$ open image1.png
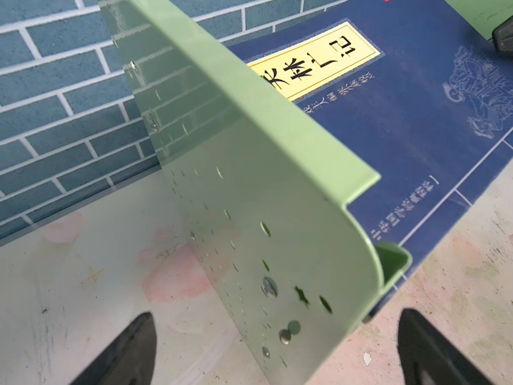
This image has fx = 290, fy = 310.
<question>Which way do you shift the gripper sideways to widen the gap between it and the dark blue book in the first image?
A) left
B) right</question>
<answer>A) left</answer>
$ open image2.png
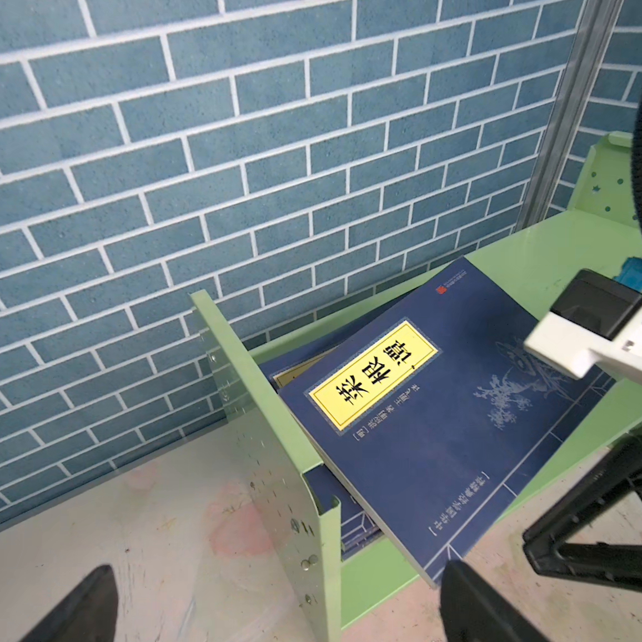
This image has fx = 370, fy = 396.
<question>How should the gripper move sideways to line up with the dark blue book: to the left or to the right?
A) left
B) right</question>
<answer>B) right</answer>
